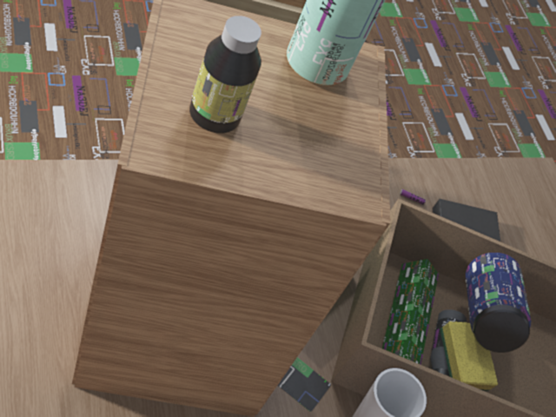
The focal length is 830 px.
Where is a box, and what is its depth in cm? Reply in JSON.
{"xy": [411, 310], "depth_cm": 120.0}
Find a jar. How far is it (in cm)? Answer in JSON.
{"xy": [498, 302], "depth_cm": 112.5}
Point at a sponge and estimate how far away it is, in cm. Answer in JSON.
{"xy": [467, 357], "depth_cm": 116.0}
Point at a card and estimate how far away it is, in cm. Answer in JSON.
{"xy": [304, 385], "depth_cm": 114.3}
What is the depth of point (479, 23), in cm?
306.3
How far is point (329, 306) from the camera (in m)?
0.854
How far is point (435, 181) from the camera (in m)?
1.440
